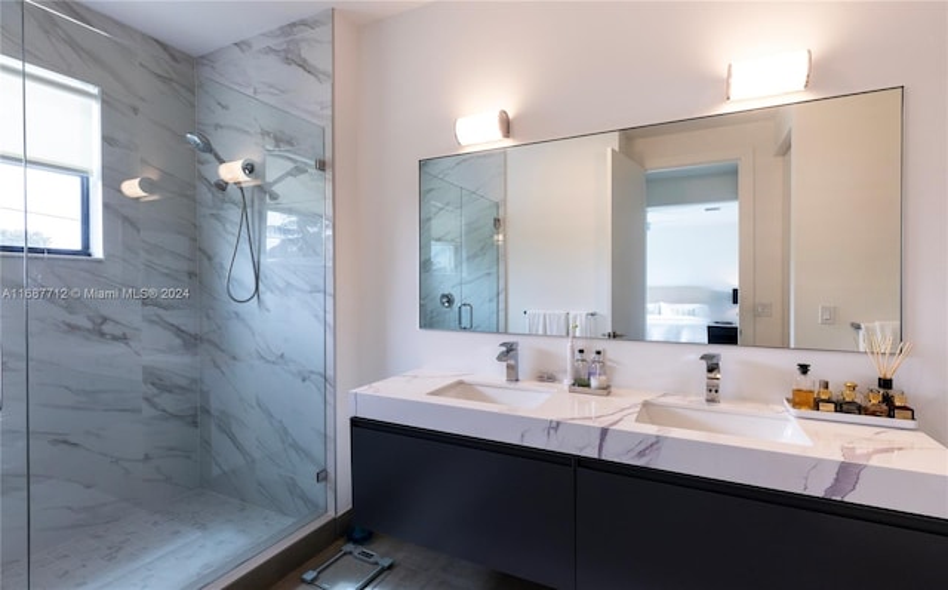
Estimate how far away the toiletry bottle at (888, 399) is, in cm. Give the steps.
Edge pixels: (884, 376), (890, 418)
Real size parallel to the image plane ≈ 12.7 cm
Size in pixels = √((890 − 884)² + (418 − 376)²) = 42 px
Focal length ≈ 440 px
Depth = focal length × real size ÷ size in pixels = 440 × 12.7 ÷ 42 = 133.0 cm
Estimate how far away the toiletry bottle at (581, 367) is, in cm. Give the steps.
Edge pixels: (580, 348), (581, 387)
Real size parallel to the image plane ≈ 15.6 cm
Size in pixels = √((581 − 580)² + (387 − 348)²) = 39 px
Depth = focal length × real size ÷ size in pixels = 440 × 15.6 ÷ 39 = 176.0 cm
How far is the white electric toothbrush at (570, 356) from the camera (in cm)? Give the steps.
Edge pixels: (572, 324), (568, 387)
Real size parallel to the image plane ≈ 26.1 cm
Size in pixels = √((572 − 568)² + (387 − 324)²) = 63 px
Depth = focal length × real size ÷ size in pixels = 440 × 26.1 ÷ 63 = 182.3 cm
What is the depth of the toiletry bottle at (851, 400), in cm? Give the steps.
Edge pixels: (851, 382), (851, 413)
Real size parallel to the image plane ≈ 9.9 cm
Size in pixels = 413 − 382 = 31 px
Depth = focal length × real size ÷ size in pixels = 440 × 9.9 ÷ 31 = 140.5 cm
